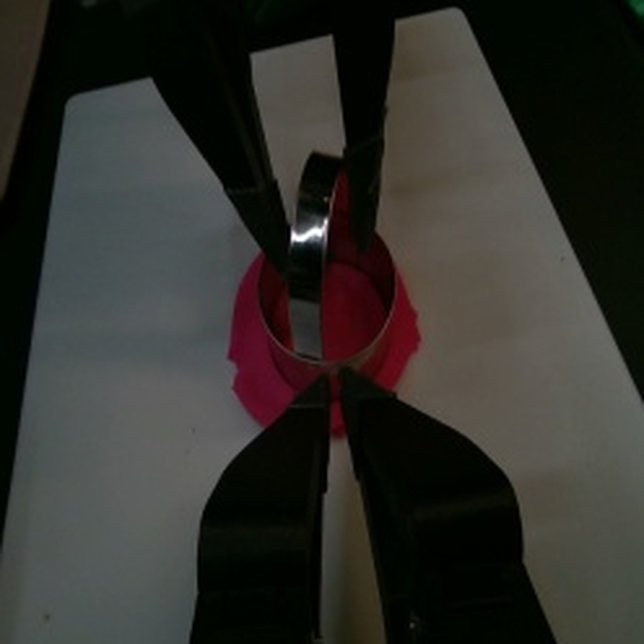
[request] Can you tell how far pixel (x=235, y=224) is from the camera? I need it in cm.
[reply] 22.4
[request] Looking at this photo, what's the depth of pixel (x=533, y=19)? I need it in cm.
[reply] 27.7
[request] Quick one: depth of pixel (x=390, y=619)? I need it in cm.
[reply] 10.0
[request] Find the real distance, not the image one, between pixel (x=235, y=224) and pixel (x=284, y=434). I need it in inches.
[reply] 5.7
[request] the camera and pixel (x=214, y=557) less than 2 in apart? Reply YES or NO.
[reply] NO
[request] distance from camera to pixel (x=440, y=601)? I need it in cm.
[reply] 6.8
